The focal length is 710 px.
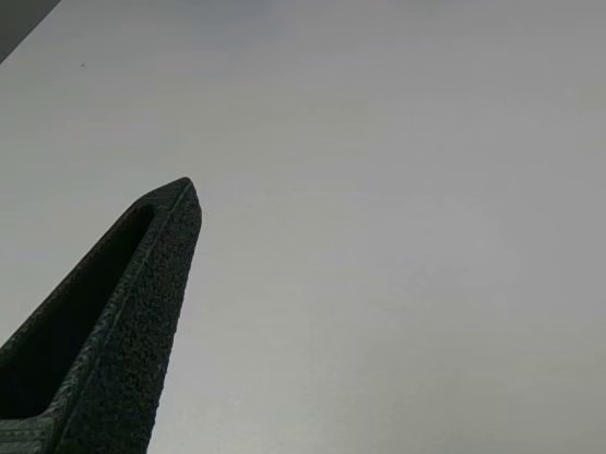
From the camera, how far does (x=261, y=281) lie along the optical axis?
0.30m

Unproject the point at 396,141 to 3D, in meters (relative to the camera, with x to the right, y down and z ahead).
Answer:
(0.049, -0.044, 0.356)

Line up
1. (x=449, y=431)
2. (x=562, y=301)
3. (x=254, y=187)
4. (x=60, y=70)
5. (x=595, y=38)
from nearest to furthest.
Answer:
(x=449, y=431), (x=562, y=301), (x=254, y=187), (x=595, y=38), (x=60, y=70)

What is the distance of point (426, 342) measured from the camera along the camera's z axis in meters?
0.26

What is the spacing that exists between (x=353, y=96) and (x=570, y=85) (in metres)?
0.12

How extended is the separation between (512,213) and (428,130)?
0.250ft

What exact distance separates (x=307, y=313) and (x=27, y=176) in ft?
0.59

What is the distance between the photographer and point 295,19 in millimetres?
478

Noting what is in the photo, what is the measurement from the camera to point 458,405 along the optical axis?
0.24 m

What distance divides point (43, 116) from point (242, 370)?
9.00 inches

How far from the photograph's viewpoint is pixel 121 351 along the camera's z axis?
9.5 centimetres

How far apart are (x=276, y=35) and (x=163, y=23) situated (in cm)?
8.5

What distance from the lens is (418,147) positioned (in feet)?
1.14

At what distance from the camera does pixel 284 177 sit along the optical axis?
1.139ft

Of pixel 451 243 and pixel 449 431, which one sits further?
pixel 451 243

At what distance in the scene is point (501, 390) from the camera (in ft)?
0.78

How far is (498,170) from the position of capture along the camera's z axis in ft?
1.07

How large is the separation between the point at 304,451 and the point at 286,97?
0.22 m

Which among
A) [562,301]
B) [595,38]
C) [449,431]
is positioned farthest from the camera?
[595,38]

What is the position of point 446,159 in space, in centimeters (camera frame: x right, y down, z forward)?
(7.0, -3.3, 33.9)

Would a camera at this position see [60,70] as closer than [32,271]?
No

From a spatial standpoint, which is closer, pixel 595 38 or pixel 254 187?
pixel 254 187

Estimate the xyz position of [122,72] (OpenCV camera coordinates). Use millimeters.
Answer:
(-106, -93, 449)
